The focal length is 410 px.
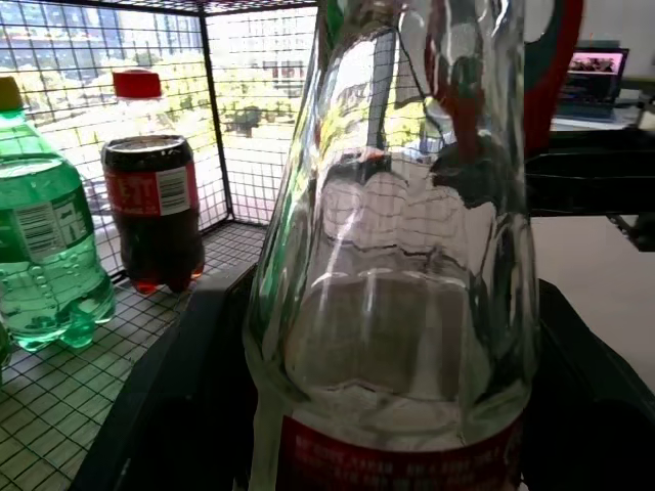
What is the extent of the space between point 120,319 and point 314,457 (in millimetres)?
278

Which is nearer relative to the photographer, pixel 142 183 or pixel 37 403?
pixel 37 403

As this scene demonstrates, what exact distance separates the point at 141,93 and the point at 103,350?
0.17 metres

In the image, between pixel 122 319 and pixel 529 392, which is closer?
pixel 529 392

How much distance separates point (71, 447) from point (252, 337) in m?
0.20

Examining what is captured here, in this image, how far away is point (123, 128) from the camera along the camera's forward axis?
0.890 ft

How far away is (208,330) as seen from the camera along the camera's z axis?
6.4 centimetres

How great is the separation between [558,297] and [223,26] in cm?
39.1

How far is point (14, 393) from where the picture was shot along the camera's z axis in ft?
0.75

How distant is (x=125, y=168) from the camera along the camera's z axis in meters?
0.27

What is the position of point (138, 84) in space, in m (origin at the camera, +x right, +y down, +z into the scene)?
(-0.124, -0.104, 0.263)

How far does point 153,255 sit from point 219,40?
0.715 ft

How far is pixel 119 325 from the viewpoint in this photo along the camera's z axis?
28.6 centimetres

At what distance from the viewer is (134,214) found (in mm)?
282

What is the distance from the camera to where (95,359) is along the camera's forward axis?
0.841ft

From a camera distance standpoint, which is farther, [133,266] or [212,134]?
[212,134]

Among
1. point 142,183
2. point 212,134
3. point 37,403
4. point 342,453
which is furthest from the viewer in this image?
point 212,134

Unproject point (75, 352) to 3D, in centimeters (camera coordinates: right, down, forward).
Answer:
(-16.5, 7.1, 26.2)

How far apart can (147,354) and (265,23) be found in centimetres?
36.6

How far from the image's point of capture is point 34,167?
0.22 meters

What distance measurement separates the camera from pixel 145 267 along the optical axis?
0.998 ft

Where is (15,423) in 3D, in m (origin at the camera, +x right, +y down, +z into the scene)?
(-0.164, 0.095, 0.210)

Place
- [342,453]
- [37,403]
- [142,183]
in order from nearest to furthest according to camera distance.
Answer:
[342,453] < [37,403] < [142,183]
